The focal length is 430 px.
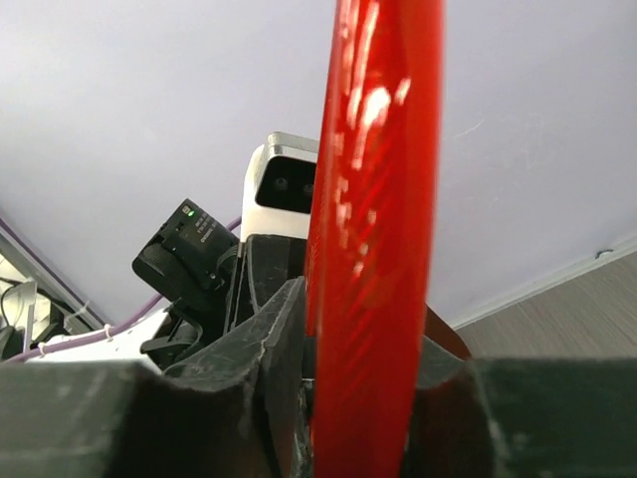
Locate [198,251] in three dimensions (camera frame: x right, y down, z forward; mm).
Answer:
(-86, 9, 313)

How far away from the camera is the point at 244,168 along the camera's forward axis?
2.196 feet

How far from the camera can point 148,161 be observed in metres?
0.66

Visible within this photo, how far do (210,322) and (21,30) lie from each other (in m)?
0.50

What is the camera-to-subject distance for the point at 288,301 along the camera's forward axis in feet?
0.40

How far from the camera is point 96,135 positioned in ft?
2.08

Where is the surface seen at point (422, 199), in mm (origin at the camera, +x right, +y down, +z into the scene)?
(14, -5, 59)

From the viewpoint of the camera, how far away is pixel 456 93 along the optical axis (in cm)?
63.0

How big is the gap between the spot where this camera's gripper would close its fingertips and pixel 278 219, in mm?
122

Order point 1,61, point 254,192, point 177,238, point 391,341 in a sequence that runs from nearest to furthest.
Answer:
point 391,341
point 254,192
point 177,238
point 1,61

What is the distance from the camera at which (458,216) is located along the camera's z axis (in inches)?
28.69

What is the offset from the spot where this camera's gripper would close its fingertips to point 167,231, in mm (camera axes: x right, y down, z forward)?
(-108, -23, 156)

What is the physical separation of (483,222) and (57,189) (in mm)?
691

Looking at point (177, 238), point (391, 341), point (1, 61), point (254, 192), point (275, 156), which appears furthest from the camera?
point (1, 61)

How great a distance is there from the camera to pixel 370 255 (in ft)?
0.20

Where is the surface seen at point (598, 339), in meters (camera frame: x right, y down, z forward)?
(0.404, 0.144, 0.600)

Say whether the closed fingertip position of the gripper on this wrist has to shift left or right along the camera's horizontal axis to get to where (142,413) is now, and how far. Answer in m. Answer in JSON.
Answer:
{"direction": "left", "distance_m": 0.018}

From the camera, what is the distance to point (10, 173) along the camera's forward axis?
2.148 ft

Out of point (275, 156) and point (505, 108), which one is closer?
point (275, 156)

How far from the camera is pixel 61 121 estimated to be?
0.62 meters

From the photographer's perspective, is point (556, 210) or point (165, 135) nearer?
point (165, 135)

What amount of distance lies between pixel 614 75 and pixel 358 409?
2.509 feet

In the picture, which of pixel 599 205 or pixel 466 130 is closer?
pixel 466 130

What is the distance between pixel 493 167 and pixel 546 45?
0.19 metres

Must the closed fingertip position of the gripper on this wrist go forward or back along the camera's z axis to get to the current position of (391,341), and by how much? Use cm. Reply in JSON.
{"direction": "back", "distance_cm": 8.8}

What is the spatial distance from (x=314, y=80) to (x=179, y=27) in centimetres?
18.9
